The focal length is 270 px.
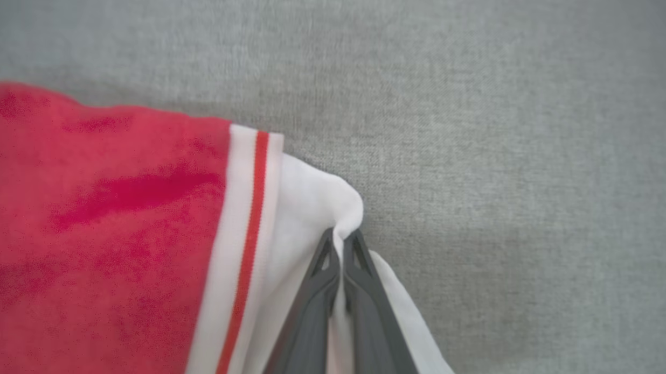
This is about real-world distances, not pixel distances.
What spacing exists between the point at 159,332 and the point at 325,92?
10.9 centimetres

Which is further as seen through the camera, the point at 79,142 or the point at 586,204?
the point at 586,204

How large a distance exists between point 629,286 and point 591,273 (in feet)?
0.077

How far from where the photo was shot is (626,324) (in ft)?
0.374

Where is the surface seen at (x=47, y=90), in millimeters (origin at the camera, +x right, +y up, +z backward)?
(-108, 37, -96)

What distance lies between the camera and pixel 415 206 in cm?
11.0

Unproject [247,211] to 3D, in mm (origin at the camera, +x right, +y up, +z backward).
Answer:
(-30, -9, -94)

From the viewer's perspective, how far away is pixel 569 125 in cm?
12.5

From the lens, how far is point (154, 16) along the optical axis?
0.116 metres

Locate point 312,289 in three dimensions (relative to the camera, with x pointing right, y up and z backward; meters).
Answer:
(-0.005, -0.027, -0.070)

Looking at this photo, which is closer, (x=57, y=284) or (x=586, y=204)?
(x=57, y=284)

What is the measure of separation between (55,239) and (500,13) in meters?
0.215

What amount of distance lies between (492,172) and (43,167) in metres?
0.175

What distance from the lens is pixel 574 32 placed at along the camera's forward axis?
13.7 centimetres

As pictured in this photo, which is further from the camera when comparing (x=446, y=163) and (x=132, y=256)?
(x=446, y=163)

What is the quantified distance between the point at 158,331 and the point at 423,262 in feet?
0.324

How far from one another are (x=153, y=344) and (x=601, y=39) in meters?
0.256

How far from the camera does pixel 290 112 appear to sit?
111 millimetres

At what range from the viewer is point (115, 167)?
0.091 m

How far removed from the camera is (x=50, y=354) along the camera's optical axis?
8.5 centimetres

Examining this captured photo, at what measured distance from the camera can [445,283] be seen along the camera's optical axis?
0.107 metres
